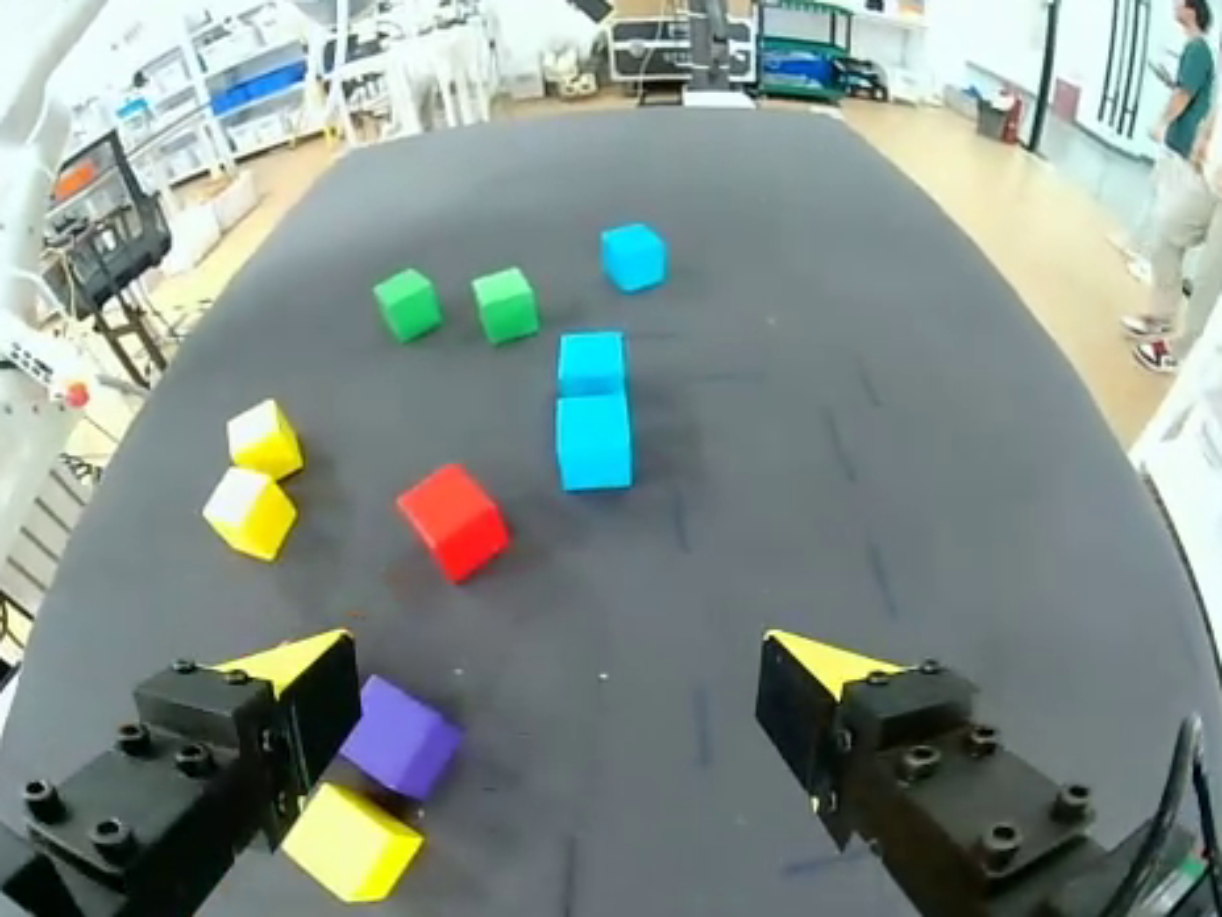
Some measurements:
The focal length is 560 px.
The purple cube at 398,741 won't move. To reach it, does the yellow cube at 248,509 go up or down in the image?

down

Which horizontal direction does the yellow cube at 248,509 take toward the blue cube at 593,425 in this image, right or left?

right

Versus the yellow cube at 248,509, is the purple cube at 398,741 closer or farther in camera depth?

closer

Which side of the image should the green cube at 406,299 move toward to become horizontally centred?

right

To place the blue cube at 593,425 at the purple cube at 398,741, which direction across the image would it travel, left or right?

left

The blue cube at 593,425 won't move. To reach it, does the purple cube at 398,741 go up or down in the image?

up

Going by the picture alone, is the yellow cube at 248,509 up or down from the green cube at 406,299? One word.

down

